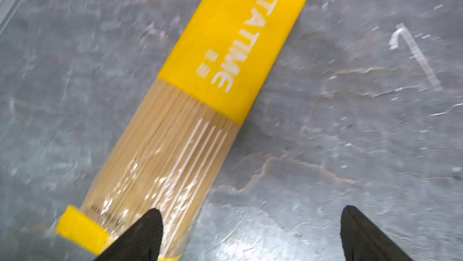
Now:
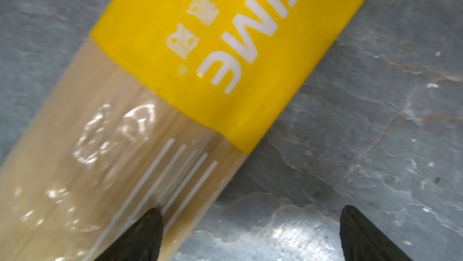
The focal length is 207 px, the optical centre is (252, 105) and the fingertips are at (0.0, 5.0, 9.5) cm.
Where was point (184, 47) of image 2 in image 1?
[204, 72]
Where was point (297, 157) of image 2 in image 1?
[271, 128]
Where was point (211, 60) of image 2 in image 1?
[217, 76]
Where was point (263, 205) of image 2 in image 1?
[257, 161]
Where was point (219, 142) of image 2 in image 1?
[226, 121]
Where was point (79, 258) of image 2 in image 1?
[153, 199]
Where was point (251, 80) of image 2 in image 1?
[238, 83]
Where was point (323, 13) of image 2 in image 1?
[267, 49]
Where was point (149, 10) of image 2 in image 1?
[187, 61]
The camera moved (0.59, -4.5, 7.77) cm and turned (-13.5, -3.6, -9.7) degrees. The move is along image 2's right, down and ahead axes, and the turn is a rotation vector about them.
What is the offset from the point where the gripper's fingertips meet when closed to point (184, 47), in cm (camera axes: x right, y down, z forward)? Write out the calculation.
Match in image 1: (204, 72)
Lens distortion: small
With the camera's turn undone = (204, 72) rotated by (13.5, 3.6, 9.7) degrees = (225, 13)
Parallax in x = 225 - 184 = 41 px
Pixels from centre = 225 - 252 = -27 px
Depth = (focal length * move right - pixels from centre * move ahead) / parallax = (207 * 0.59 - (-27) * 7.77) / 41 = (122.13 - (-209.79)) / 41 = 331.92 / 41 = 8.1 cm
Right of the camera ≈ -2.6 cm
Down from the camera ≈ -2.1 cm
From the fingertips = (right, down, depth) - fingertips = (-2.6, -2.1, 8.1) - (0.0, 5.0, 9.5) = (-2.6, -7.1, -1.4) cm
Would the fingertips close on that exact spot? no
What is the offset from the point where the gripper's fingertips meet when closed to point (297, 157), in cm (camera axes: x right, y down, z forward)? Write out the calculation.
Match in image 1: (271, 128)
Lens distortion: small
With the camera's turn undone = (271, 128) rotated by (13.5, 3.6, 9.7) degrees = (284, 83)
Parallax in y = 83 - 157 = -74 px
Pixels from centre = 83 - 105 = -22 px
Depth = (focal length * move down - pixels from centre * move ahead) / parallax = (207 * (-4.5) - (-22) * 7.77) / (-74) = (-931.5 - (-170.94)) / (-74) = -760.56 / (-74) = 10.3 cm
Right of the camera ≈ 2.3 cm
Down from the camera ≈ 2.4 cm
From the fingertips = (right, down, depth) - fingertips = (2.3, 2.4, 10.3) - (0.0, 5.0, 9.5) = (2.3, -2.6, 0.8) cm
Would the fingertips close on that exact spot? no
